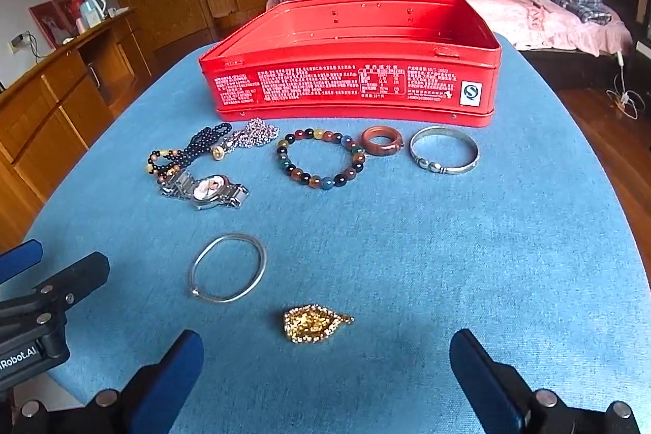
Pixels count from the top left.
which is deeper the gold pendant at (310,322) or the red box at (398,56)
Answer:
The red box
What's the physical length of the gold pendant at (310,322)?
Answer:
3.2 centimetres
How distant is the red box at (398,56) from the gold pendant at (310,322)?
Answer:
18.2 centimetres
